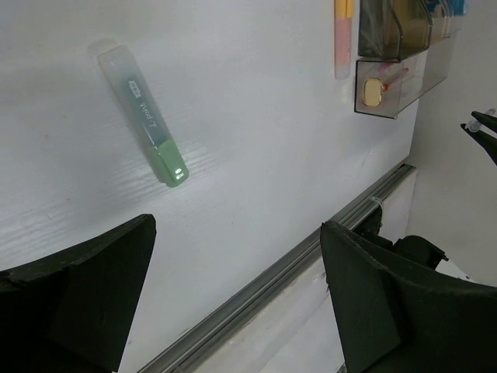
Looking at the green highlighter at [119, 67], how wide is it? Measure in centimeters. 2.4
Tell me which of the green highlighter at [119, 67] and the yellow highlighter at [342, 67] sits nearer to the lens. green highlighter
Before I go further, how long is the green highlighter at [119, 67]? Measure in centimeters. 11.8
